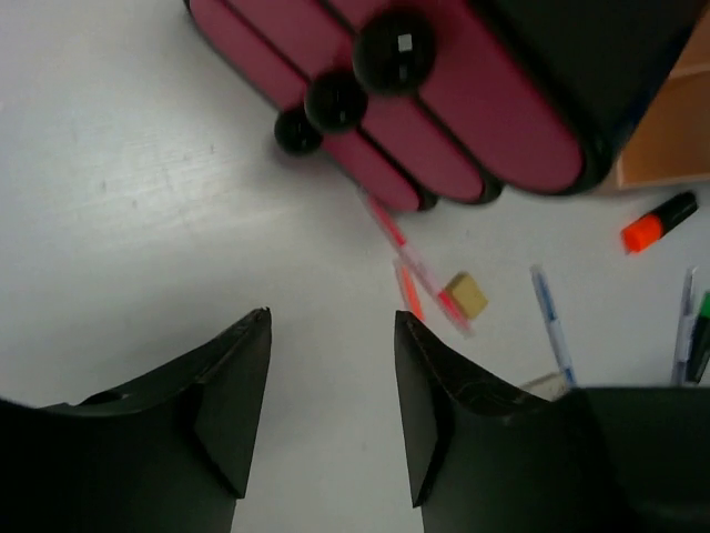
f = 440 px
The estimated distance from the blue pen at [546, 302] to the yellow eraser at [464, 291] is 98 millimetres.
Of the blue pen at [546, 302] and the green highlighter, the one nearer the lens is the blue pen.
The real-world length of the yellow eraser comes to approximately 35 millimetres.
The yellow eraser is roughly 23 millimetres across.
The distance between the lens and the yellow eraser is 344 millimetres.
